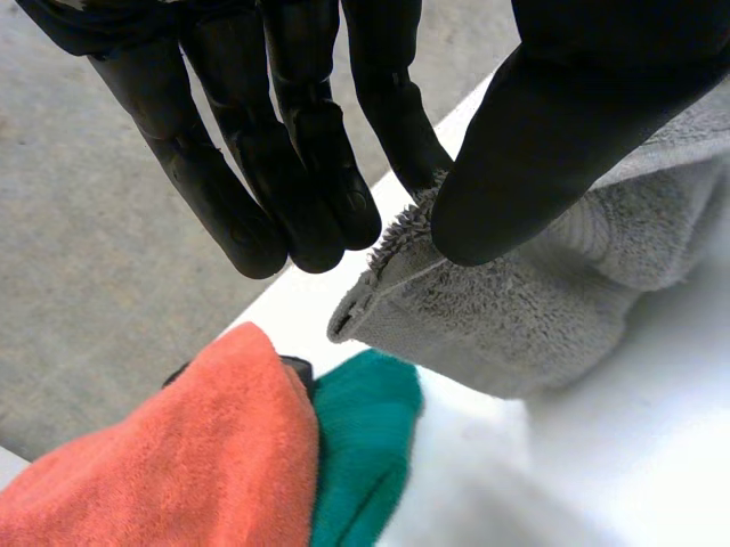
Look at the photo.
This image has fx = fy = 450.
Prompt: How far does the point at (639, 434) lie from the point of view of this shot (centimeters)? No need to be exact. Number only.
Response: 24

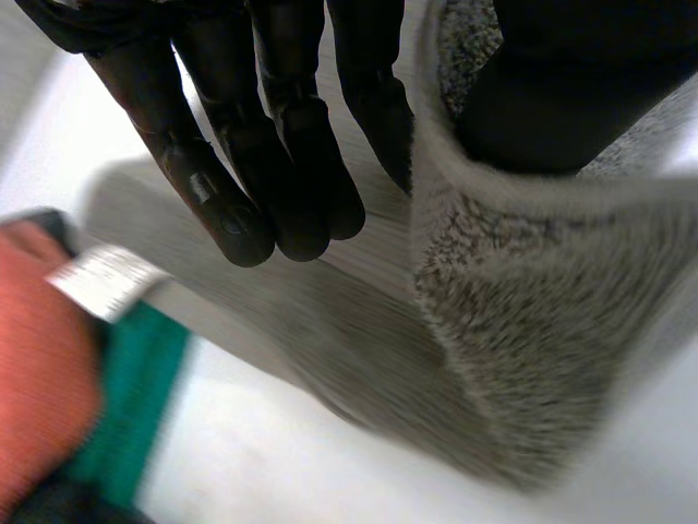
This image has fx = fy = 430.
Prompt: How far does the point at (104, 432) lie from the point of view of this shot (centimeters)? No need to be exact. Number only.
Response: 23

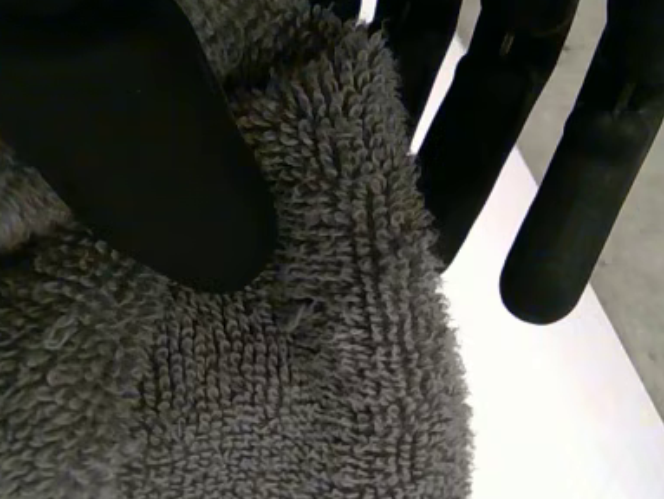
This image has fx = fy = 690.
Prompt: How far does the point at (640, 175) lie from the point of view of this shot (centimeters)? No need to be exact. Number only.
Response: 59

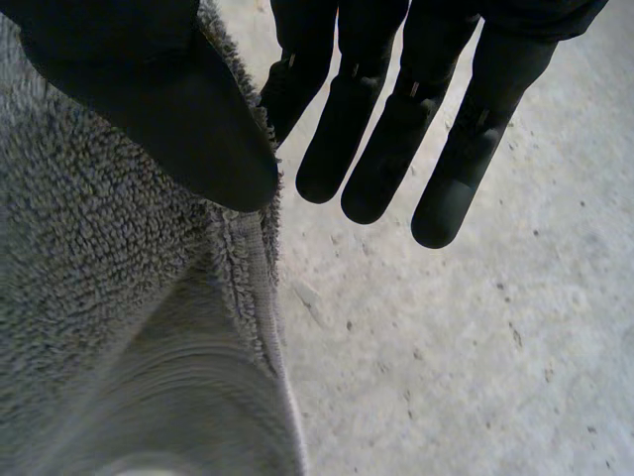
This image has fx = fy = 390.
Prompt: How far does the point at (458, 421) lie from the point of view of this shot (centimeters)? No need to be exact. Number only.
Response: 52

